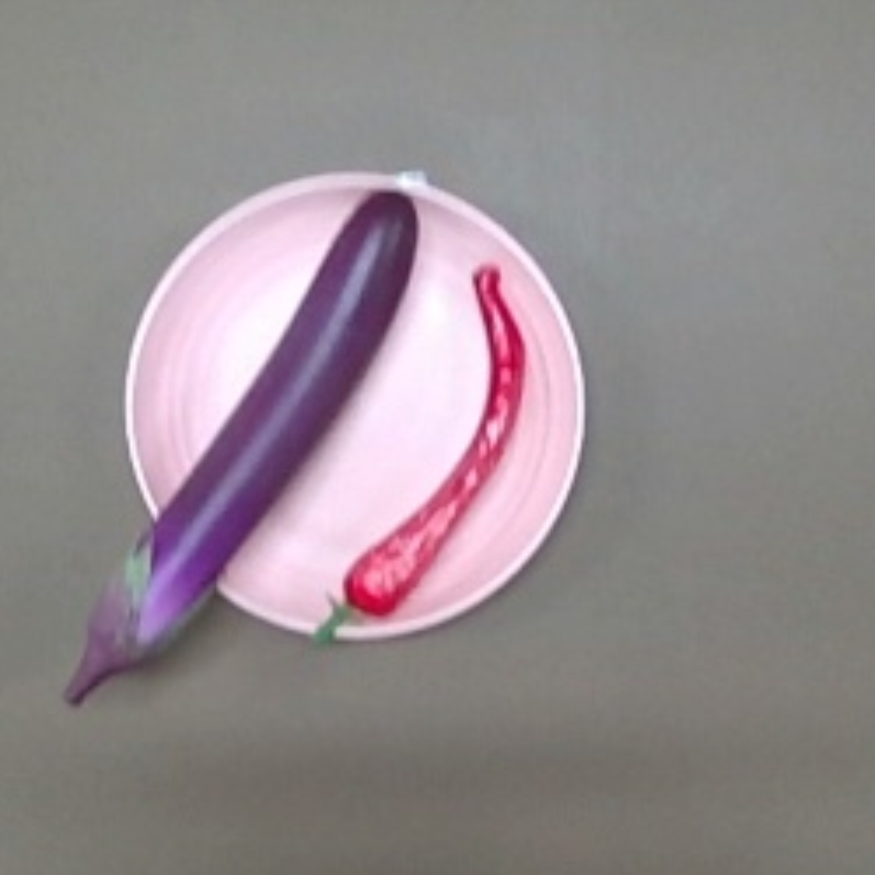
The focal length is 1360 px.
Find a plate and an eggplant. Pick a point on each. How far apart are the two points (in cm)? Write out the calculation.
Plate: at (176, 320), depth: about 58.8 cm
Eggplant: at (271, 428), depth: about 56.4 cm
Offset in the image plane: about 6.5 cm
Depth offset = 58.8 - 56.4 = 2.4 cm
Straight-line distance = sqrt(offset in the image plane^2 + depth offset^2) = sqrt(6.5^2 + 2.4^2) = 6.9 cm
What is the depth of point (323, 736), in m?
0.62
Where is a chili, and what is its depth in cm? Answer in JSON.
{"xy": [460, 495], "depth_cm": 59.1}
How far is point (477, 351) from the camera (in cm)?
59.9
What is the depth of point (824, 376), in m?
0.61
